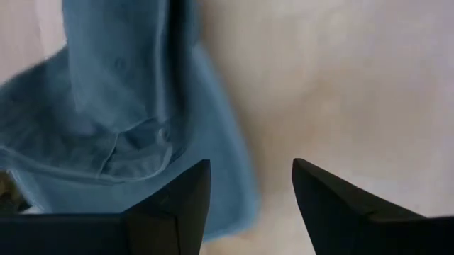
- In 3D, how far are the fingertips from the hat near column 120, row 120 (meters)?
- approximately 0.115m
